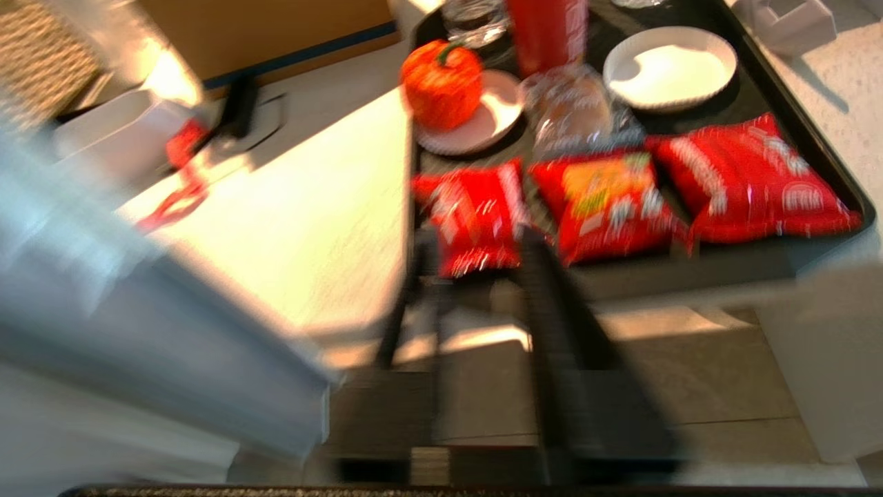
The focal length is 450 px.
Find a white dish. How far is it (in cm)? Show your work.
Location: (485, 128)
Edge pixels: (430, 151), (518, 85)
Span in the image = √((518 - 430)² + (151 - 85)²) = 110 px
Physical span ≈ 11.0 cm
Depth = focal length × physical span / span in the image = 450 × 11.0 / 110 = 45.0 cm
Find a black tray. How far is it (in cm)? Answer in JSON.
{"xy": [648, 275], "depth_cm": 29.1}
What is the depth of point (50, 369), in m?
0.193
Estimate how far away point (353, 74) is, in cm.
56.4
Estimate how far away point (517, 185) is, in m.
0.357
